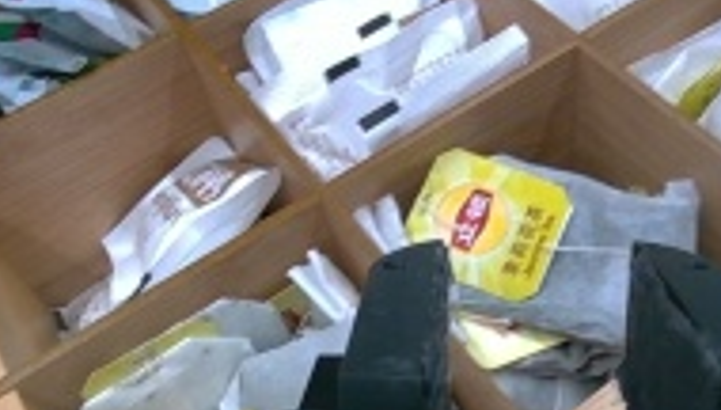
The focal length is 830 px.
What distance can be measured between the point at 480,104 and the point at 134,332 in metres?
0.09

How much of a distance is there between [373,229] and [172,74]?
0.250ft

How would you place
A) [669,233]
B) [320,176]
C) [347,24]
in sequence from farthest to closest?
[347,24], [320,176], [669,233]

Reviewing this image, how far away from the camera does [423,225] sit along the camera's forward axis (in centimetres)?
17.8

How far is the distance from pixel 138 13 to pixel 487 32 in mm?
99

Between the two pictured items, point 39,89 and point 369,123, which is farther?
point 39,89

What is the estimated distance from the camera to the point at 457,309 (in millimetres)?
173

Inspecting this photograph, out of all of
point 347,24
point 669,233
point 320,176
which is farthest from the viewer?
point 347,24

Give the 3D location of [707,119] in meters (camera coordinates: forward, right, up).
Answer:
(0.175, 0.077, 0.019)

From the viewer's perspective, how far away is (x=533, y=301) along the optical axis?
0.555 ft

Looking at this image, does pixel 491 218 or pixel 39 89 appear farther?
pixel 39 89

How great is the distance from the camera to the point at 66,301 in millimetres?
247

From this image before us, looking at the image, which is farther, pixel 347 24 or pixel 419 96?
pixel 347 24

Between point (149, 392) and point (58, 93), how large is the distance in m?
0.08

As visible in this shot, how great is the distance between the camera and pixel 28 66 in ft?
0.74

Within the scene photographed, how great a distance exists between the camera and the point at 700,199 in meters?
0.17

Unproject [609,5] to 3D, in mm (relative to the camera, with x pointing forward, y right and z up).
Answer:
(222, 68, 55)

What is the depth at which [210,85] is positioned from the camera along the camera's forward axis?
0.695 feet

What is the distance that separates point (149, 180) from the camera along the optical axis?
23.7 cm

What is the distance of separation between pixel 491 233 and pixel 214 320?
0.06 metres

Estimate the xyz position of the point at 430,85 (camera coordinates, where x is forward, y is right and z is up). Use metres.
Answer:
(0.185, 0.016, 0.026)

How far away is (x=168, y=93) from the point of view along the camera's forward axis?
0.728 ft

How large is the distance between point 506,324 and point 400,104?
53 millimetres
